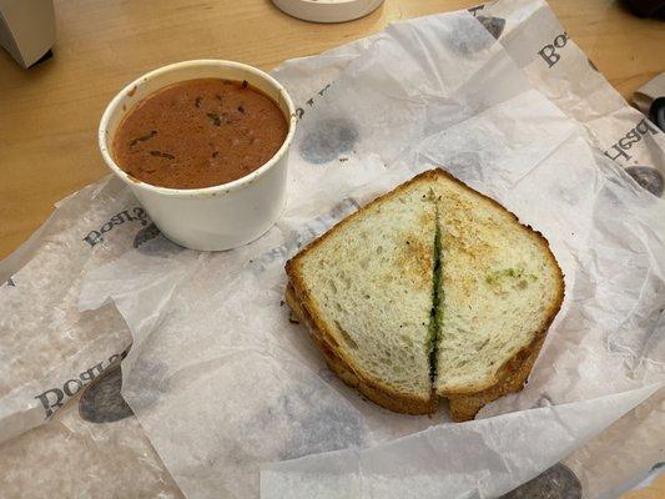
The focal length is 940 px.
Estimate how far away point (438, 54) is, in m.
0.546
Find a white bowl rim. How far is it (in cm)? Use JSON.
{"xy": [210, 188], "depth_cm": 45.0}
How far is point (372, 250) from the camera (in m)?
0.469
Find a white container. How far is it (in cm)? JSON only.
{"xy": [216, 202], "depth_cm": 46.0}
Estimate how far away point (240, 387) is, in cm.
45.1
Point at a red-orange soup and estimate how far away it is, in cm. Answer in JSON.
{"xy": [199, 134], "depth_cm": 46.6}
